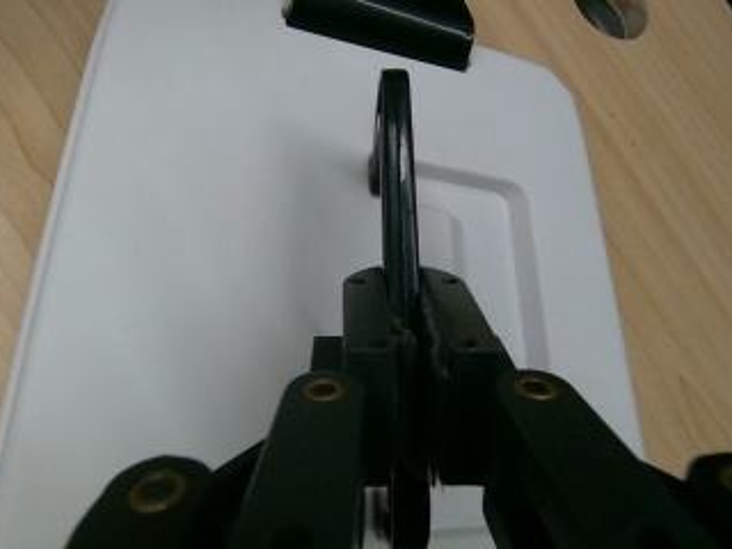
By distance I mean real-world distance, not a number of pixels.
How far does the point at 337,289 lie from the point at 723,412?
18.5 cm

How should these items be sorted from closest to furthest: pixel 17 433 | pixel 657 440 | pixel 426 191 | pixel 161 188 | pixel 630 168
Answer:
pixel 17 433, pixel 161 188, pixel 426 191, pixel 657 440, pixel 630 168

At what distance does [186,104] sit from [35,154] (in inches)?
2.25

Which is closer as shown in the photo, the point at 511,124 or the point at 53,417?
the point at 53,417

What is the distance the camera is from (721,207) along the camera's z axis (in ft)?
0.818

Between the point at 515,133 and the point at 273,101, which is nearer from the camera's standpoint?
the point at 273,101

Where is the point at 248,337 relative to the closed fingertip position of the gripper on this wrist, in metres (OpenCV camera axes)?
(-0.041, 0.012, 0.030)

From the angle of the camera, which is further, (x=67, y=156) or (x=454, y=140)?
(x=454, y=140)

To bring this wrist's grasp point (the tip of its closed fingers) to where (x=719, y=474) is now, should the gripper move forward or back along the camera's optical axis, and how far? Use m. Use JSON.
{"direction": "back", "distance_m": 0.055}

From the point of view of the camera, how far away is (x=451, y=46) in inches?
7.23

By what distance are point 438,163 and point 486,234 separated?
0.031 m

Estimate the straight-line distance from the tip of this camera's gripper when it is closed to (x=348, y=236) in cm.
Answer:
5.3

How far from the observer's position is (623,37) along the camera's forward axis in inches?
10.86

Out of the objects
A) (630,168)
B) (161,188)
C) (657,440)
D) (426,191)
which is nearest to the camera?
(161,188)

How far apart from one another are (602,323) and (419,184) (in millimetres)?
84

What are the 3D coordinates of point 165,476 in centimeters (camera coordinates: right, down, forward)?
(-2.3, 2.3, 5.7)

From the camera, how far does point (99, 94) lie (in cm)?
14.8

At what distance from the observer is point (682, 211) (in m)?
0.241

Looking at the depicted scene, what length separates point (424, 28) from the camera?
0.179 metres

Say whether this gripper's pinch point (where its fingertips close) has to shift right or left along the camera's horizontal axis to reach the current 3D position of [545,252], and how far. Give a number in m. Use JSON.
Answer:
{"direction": "right", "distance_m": 0.058}

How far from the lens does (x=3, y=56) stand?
0.556 ft

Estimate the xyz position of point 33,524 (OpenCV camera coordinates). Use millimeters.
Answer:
(-82, 62, 120)

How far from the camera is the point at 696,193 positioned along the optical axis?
247 millimetres

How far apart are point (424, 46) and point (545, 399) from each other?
0.152m

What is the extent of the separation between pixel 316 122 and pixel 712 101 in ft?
0.758

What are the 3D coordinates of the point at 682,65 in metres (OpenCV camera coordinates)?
(0.171, -0.113, 0.269)

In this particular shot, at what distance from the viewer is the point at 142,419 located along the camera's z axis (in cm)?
12.7
